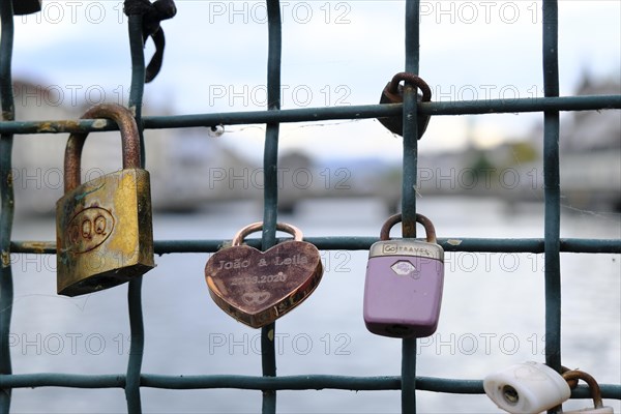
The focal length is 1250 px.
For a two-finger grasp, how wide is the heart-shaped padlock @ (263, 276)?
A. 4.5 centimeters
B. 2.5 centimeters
A
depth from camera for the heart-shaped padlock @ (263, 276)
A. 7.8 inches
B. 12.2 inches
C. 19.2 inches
C
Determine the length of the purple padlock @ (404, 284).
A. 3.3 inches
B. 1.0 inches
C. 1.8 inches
C
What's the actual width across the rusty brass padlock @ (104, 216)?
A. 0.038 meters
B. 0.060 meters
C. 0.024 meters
A
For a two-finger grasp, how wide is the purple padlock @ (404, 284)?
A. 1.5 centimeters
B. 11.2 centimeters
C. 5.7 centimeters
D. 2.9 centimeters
D
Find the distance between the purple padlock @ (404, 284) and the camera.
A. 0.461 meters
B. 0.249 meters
A
